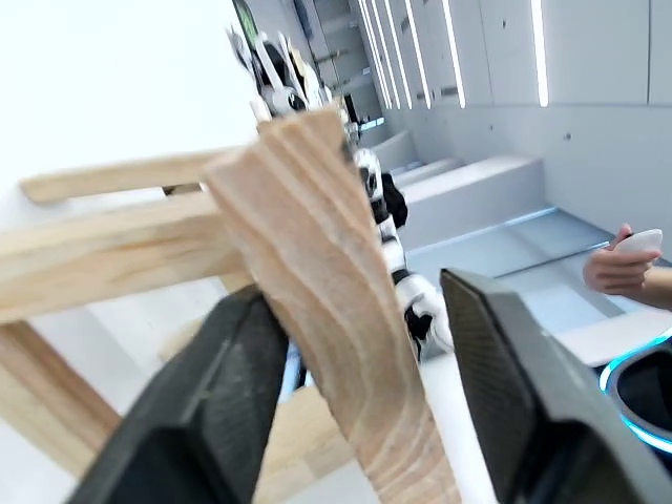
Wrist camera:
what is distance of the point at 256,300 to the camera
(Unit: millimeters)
73 mm
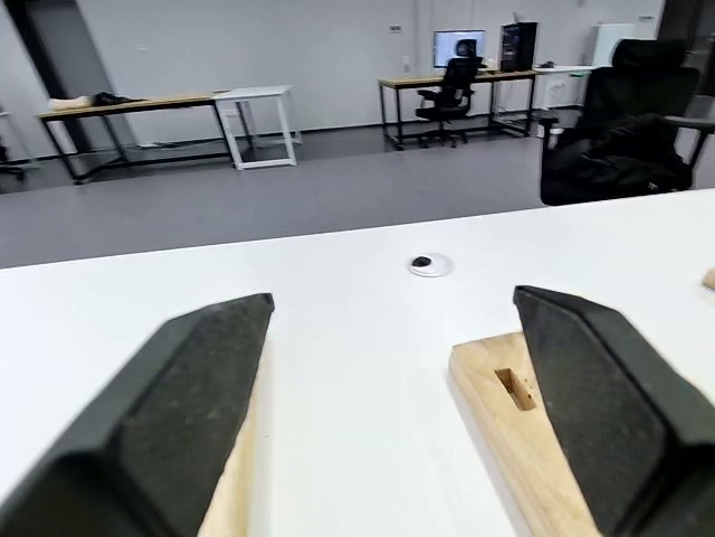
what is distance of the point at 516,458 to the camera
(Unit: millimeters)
211 mm
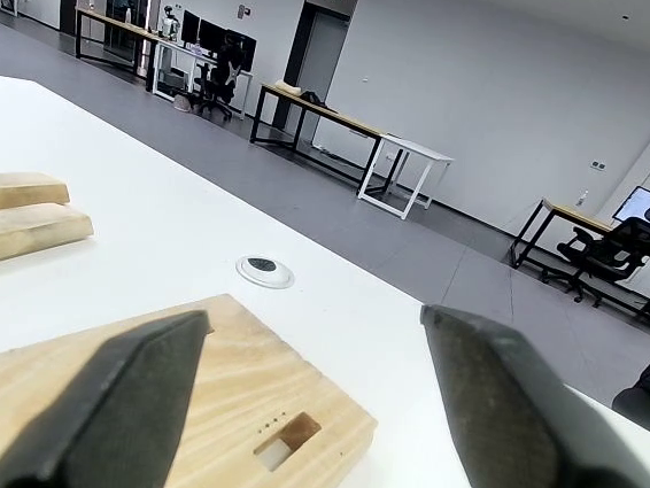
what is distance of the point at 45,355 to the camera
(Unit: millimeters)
163 mm
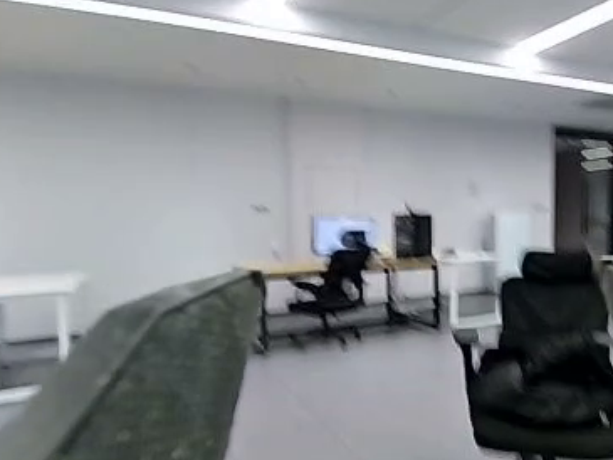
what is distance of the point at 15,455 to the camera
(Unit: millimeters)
54 mm
